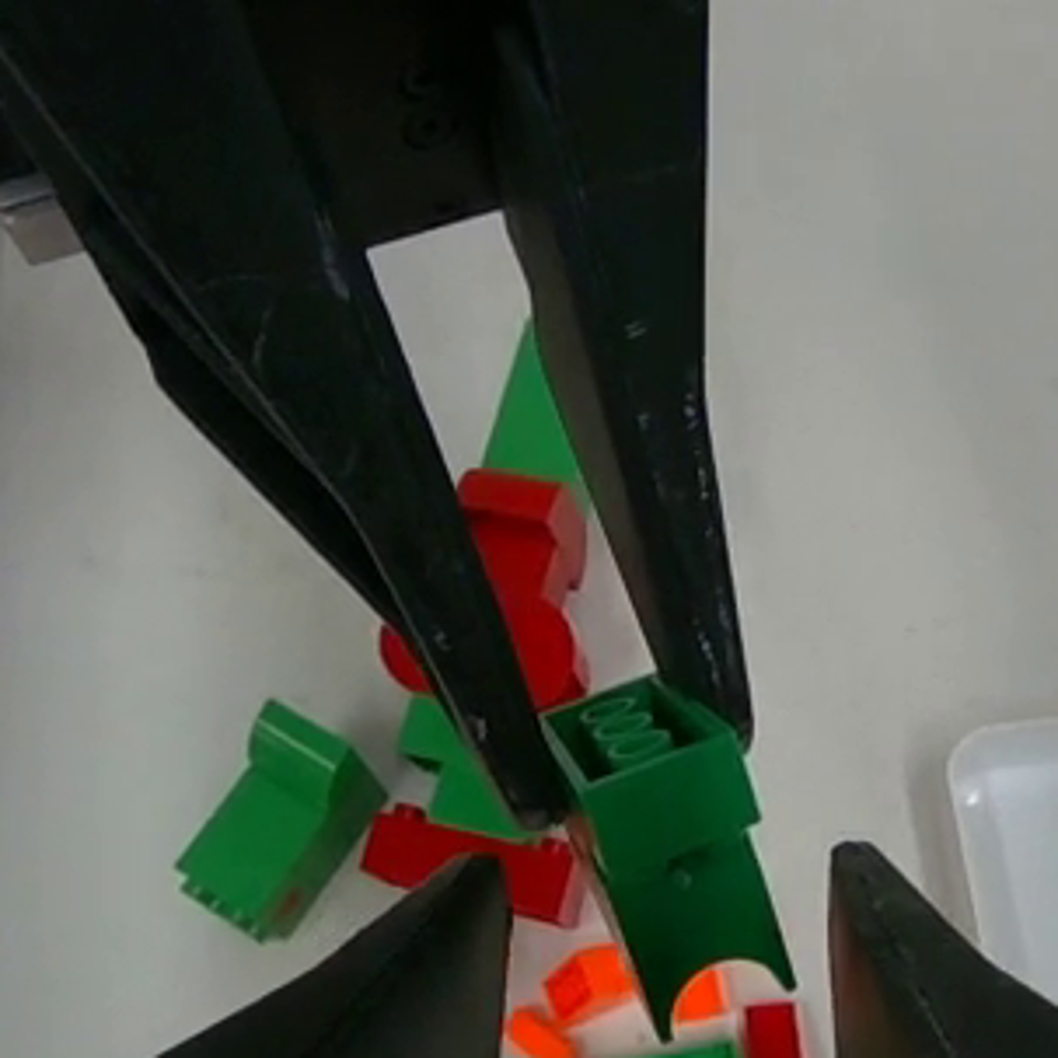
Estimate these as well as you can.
Query: What's the end-to-end length of the small green lego at (302, 804), in centimeters?
Result: It comes to about 6.3 cm.
Query: open gripper how much for the small green lego at (302, 804), in centimeters?
Result: I'd say 3.9 cm.
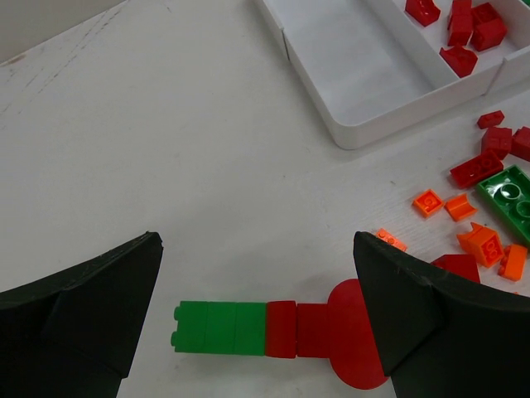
Query: What's the end-to-end length of the green brick at (251, 314), in centimeters?
Result: It comes to about 3.0 cm.
Query: open gripper how much for the green brick at (251, 314), in centimeters?
Result: I'd say 1.9 cm.
